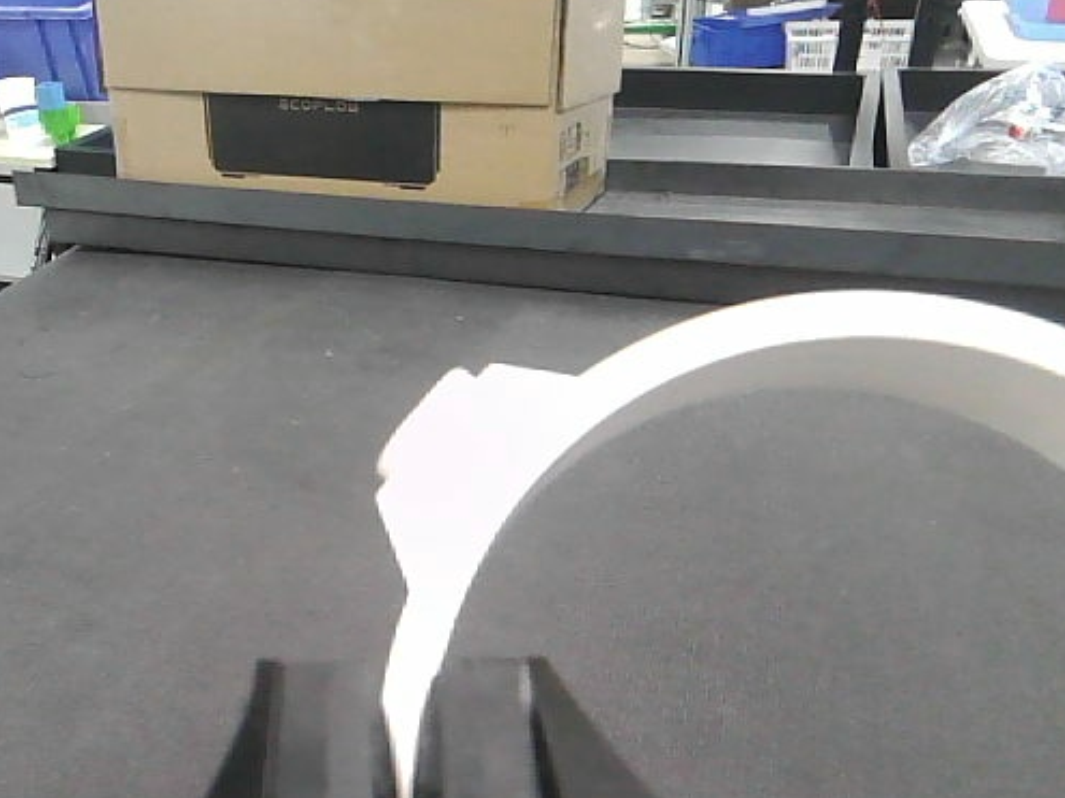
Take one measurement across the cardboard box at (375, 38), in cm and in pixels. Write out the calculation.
Physical size ~ 50.4 cm
Edge pixels: (104, 38), (620, 38)
Size in the image = 620 - 104 = 516 px
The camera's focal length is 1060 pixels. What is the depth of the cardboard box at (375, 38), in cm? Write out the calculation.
Depth = focal length * physical size / size in the image = 1060 * 50.4 / 516 = 103.5 cm
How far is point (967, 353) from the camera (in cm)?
11.8
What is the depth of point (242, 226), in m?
1.073
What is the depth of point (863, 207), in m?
1.122
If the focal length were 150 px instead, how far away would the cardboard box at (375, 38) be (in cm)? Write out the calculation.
Depth = focal length * physical size / size in the image = 150 * 50.4 / 516 = 14.7 cm
